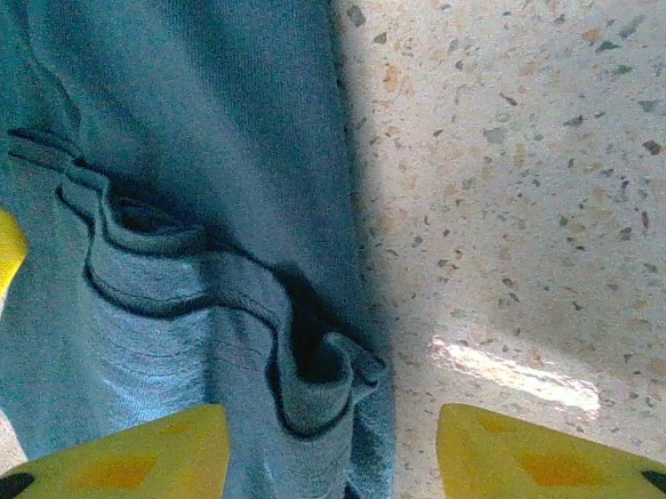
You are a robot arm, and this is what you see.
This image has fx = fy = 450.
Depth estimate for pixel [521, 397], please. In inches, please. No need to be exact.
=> 4 inches
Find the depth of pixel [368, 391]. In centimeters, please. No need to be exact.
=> 12 centimeters
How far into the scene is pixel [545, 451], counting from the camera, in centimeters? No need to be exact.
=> 7 centimeters
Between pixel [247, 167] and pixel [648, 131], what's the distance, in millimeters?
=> 83 millimeters
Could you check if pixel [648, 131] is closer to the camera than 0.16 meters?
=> yes
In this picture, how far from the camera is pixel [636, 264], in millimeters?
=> 88 millimeters
